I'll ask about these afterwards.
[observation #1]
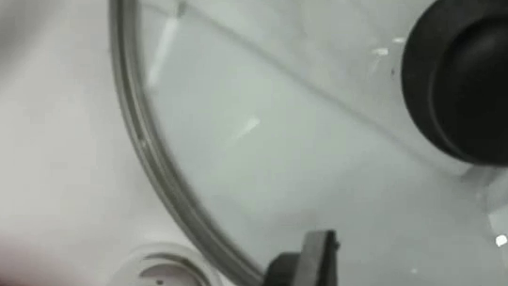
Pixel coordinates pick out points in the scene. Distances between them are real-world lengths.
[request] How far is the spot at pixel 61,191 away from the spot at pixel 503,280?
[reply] Roughly 17.7cm.
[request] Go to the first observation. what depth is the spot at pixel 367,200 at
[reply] About 26.4cm.
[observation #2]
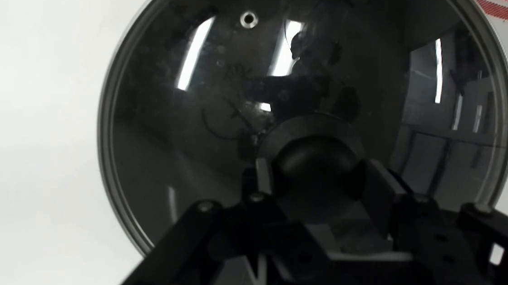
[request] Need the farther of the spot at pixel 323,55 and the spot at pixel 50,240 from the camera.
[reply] My answer is the spot at pixel 50,240.
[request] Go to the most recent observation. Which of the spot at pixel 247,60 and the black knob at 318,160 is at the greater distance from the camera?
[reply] The spot at pixel 247,60 is further.
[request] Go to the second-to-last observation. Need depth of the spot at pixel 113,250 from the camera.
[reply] Close to 29.1cm.
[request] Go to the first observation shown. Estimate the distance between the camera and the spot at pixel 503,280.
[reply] Looks like 26.4cm.
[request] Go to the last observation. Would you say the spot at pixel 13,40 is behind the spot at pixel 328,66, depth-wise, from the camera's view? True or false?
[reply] True
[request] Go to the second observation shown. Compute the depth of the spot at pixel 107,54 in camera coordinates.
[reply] Close to 31.5cm.
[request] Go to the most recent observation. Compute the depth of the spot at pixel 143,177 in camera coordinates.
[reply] Roughly 22.9cm.
